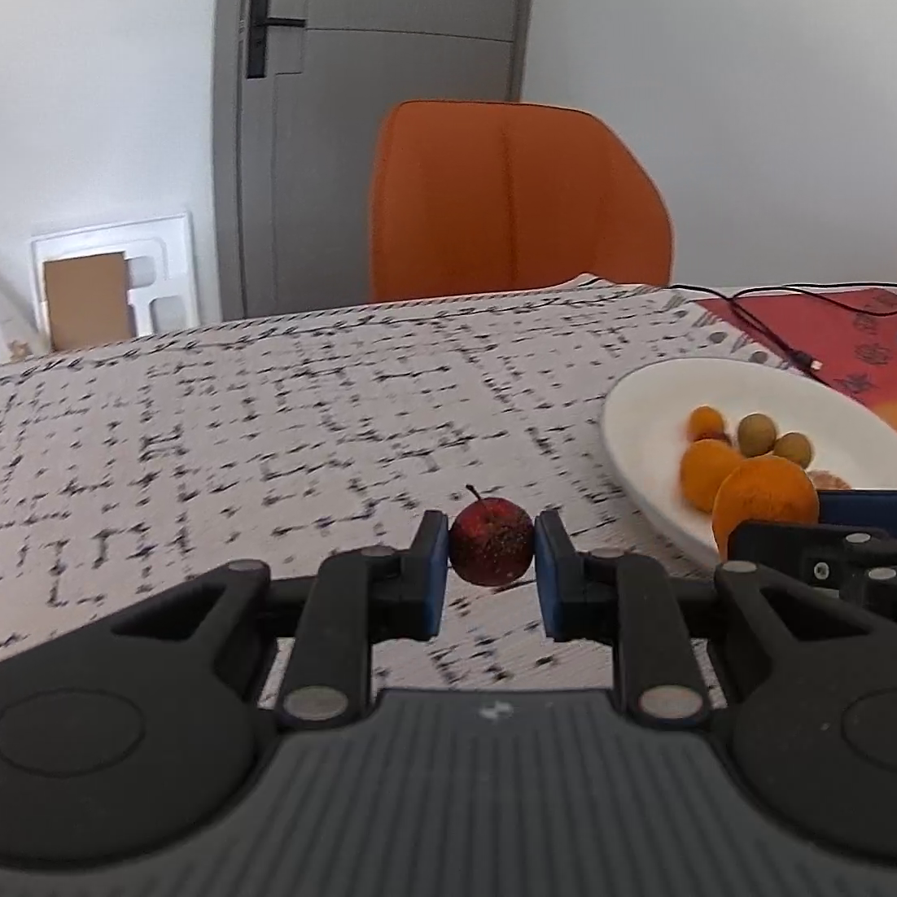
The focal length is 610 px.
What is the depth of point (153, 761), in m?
0.044
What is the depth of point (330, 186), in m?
1.576
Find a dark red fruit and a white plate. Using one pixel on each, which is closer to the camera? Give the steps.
Dark red fruit: pixel (493, 531), depth ≈ 13.6 cm
White plate: pixel (647, 406), depth ≈ 34.9 cm
Depths: 13.6 < 34.9
Closer to the camera: dark red fruit
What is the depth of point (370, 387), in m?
0.381
